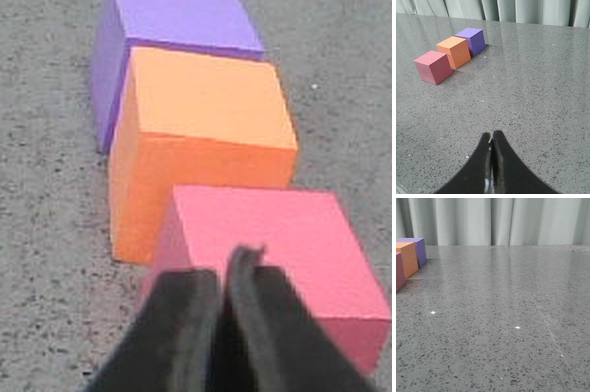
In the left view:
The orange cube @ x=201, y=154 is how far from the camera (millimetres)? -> 341mm.
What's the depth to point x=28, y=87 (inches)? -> 17.7in.
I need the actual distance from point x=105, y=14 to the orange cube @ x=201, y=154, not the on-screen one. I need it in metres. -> 0.119m.
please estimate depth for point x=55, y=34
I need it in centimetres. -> 49.3cm.
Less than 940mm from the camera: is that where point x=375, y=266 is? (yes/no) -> Yes.
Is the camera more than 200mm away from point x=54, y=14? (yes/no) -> Yes.
